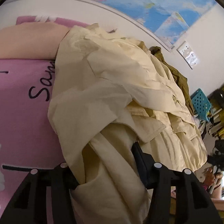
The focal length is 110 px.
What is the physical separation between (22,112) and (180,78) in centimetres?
61.8

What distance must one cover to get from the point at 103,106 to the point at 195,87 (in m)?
1.01

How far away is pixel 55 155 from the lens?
0.342ft

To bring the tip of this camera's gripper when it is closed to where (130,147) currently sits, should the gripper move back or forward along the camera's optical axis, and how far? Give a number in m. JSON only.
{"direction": "back", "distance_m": 0.032}

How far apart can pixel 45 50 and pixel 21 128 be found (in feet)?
0.52

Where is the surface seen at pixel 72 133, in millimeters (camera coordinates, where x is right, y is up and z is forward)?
(-32, -18, 80)

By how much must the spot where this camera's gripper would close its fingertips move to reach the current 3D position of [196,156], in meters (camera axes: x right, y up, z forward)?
(0.220, -0.067, 0.060)

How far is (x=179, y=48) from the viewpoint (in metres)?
0.42

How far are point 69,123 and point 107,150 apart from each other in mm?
39

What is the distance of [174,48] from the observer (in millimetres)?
429

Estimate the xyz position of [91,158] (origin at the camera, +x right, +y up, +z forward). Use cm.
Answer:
(-1.7, -3.8, 8.0)

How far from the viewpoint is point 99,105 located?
92mm

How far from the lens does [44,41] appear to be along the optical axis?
0.14m

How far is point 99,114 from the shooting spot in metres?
0.09

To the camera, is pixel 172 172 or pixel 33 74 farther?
pixel 33 74

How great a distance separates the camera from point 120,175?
0.226 feet

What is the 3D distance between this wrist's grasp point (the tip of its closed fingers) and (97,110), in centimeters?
6.0

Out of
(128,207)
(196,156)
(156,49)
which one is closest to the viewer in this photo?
(128,207)

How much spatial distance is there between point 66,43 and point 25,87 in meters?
0.11

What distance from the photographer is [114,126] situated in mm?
98

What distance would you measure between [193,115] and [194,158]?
42.7 centimetres

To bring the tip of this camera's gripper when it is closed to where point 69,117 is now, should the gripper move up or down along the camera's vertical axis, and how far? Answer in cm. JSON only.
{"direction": "up", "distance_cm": 3.7}

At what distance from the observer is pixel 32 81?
13.8 cm

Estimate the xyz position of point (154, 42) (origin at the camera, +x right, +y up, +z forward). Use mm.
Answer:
(208, 347, 411)

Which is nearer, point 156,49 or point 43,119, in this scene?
point 43,119

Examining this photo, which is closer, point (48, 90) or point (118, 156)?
point (118, 156)

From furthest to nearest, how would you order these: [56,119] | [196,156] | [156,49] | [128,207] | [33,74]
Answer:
[156,49]
[196,156]
[33,74]
[56,119]
[128,207]
